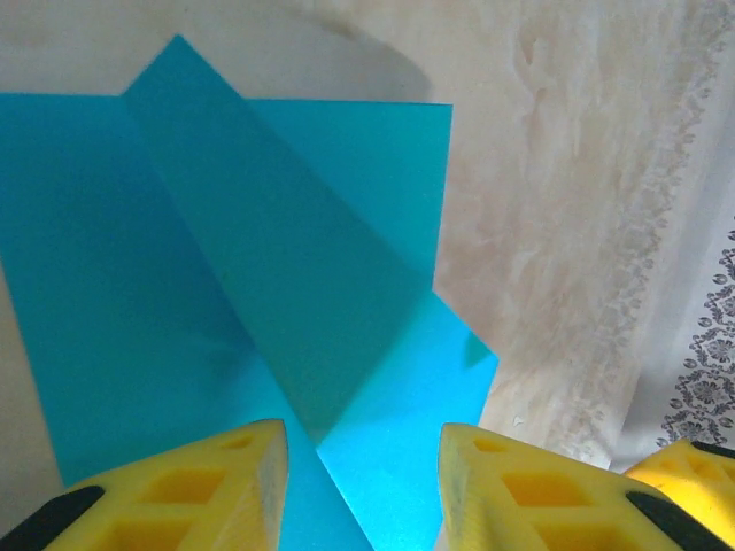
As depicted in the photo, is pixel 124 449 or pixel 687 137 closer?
pixel 124 449

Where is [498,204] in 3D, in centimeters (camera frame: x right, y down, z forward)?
(5.0, -2.7, 16.2)

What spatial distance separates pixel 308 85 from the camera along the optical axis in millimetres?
89

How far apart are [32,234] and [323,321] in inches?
1.77

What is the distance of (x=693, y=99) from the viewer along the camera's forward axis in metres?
0.364

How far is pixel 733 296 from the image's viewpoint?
57.3 cm

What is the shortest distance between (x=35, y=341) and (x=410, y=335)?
0.062m

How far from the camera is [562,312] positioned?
0.253 meters

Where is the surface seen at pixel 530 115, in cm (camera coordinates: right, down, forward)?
(6.1, -5.9, 16.2)

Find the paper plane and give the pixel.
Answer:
(231, 264)

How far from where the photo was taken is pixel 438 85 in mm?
119

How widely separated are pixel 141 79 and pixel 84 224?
0.075 ft

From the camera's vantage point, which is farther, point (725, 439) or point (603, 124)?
point (725, 439)

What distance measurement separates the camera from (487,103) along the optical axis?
0.139 metres

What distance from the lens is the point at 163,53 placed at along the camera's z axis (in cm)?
6.8

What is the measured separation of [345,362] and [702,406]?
700 mm

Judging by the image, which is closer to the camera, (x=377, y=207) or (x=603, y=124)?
(x=377, y=207)

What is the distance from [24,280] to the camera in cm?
6.3
